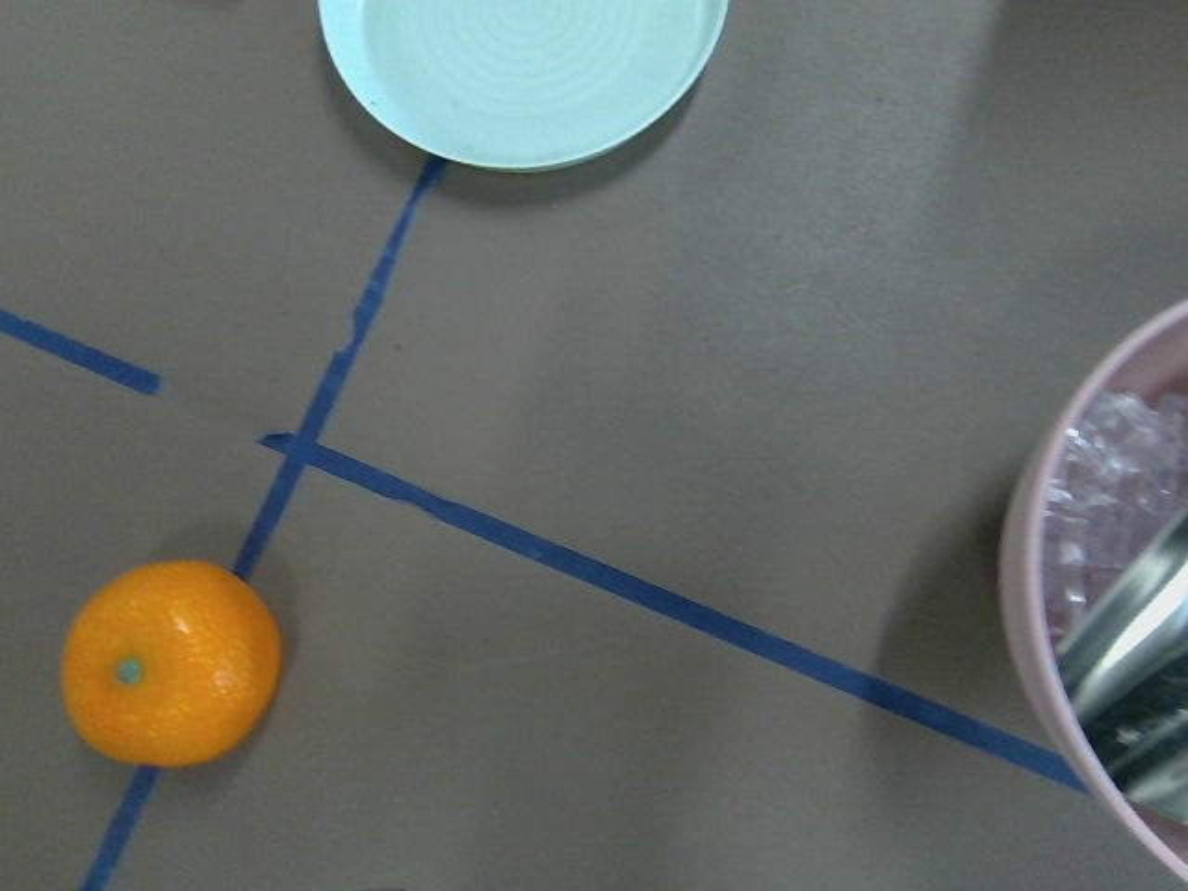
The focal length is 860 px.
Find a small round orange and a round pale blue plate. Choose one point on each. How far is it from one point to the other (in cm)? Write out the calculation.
Small round orange: at (171, 654), depth ~ 30.5 cm
Round pale blue plate: at (505, 84), depth ~ 39.4 cm
Offset across the image ~ 26.4 cm
Depth offset = 39.4 - 30.5 = 8.9 cm
Distance = sqrt(offset across the image**2 + depth offset**2) = sqrt(26.4**2 + 8.9**2) = 27.9 cm
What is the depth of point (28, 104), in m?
0.411
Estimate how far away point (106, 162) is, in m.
0.402
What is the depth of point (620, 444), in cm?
36.4
